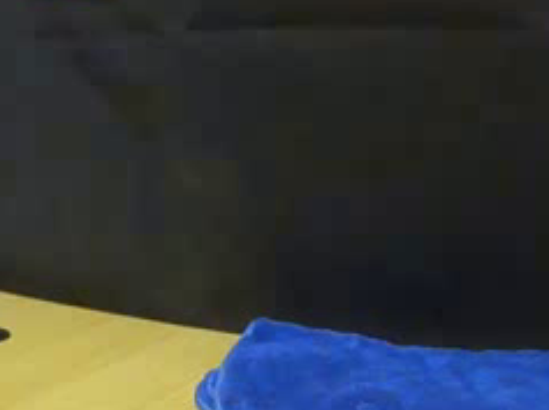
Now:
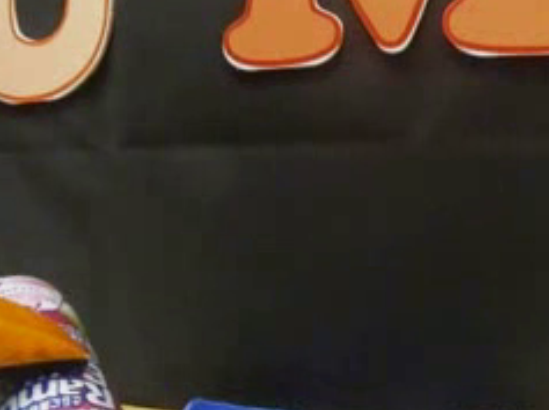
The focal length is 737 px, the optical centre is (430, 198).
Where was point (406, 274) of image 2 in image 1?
[518, 183]
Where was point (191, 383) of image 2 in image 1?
[254, 301]
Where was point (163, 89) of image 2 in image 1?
out of view
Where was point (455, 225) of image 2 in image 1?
out of view
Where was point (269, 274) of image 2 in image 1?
[357, 178]
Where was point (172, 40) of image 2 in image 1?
out of view
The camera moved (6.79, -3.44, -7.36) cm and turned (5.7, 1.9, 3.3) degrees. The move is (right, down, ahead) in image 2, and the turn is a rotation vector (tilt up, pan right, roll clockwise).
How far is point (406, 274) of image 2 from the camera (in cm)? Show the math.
Same point in image 1: (518, 183)
Lens distortion: too large to triangulate
Depth by eye ≈ 61.5 cm
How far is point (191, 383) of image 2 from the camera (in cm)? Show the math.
Same point in image 1: (254, 301)
Lens distortion: too large to triangulate
Depth by eye ≈ 68.2 cm
